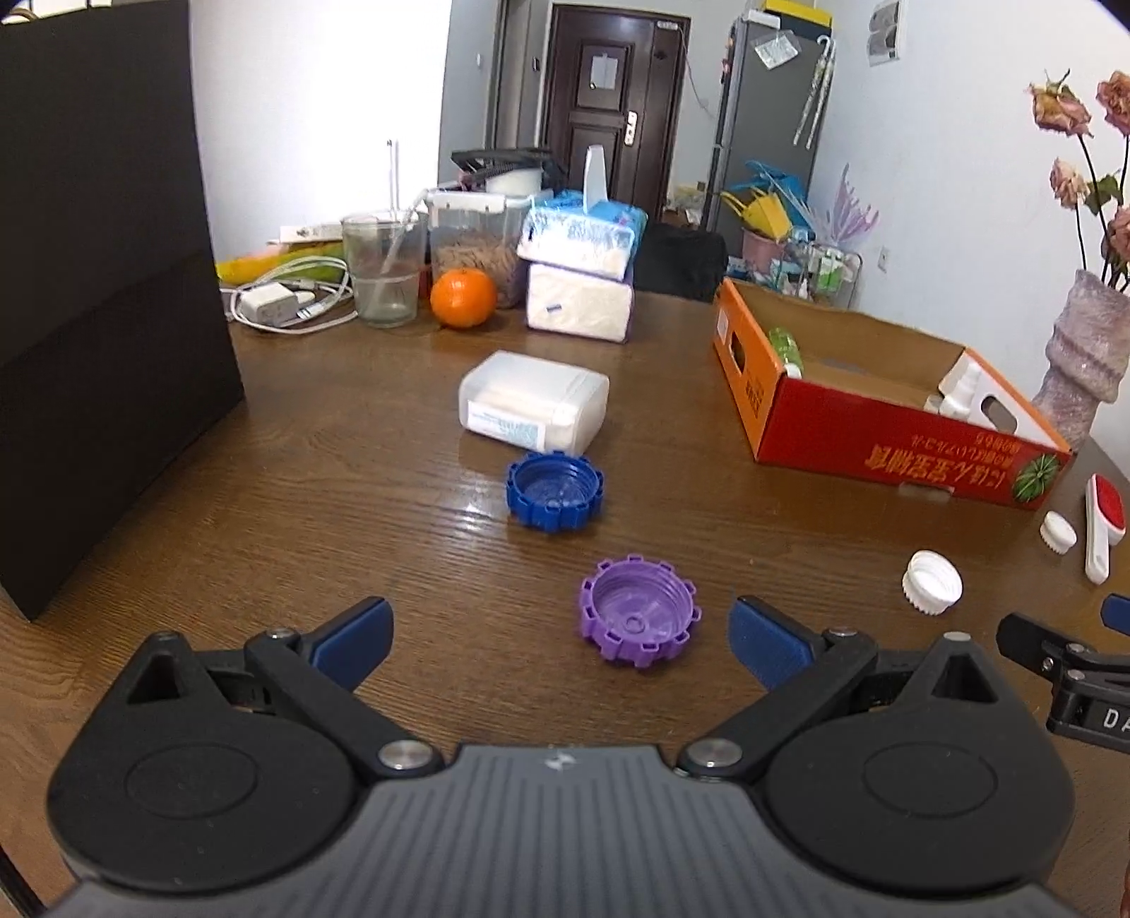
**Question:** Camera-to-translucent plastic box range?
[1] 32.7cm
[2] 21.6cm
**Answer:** 1

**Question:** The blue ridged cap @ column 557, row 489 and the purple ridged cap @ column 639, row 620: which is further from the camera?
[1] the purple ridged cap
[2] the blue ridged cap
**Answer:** 2

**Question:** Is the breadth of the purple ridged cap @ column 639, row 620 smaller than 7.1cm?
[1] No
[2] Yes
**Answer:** 2

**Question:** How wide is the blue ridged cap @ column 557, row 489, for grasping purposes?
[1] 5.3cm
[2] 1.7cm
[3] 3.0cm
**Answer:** 1

